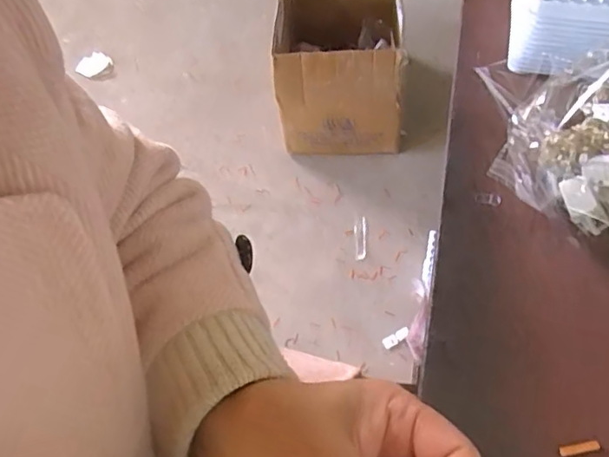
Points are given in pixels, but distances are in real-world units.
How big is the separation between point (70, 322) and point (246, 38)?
147.3 centimetres

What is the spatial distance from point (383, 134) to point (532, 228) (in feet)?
2.82

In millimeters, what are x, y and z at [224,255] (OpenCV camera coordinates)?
(-49, 16, 345)

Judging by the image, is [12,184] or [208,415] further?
[208,415]

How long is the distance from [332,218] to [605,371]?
2.984ft

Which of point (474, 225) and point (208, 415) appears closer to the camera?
point (208, 415)

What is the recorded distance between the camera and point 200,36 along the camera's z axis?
5.259 feet

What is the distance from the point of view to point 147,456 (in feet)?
0.94

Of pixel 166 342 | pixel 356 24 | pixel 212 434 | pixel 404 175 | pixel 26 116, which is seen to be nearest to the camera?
pixel 26 116

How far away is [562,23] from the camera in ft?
1.32

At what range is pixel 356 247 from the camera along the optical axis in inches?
46.95

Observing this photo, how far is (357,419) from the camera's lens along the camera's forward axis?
0.25 metres

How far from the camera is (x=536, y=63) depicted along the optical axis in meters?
0.43

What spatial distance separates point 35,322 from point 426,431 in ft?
0.53

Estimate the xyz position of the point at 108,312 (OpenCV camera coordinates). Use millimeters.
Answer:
(-84, 36, 244)

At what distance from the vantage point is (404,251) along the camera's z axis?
3.868ft

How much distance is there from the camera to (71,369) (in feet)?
0.74

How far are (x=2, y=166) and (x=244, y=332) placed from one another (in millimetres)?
140

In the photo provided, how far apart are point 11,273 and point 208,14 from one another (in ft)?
5.32

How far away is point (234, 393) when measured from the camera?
0.26m

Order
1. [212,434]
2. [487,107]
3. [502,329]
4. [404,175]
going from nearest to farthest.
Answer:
[212,434] → [502,329] → [487,107] → [404,175]

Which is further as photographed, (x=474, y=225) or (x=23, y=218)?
(x=474, y=225)

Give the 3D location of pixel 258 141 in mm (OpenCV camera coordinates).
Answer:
(-114, -221, 1376)
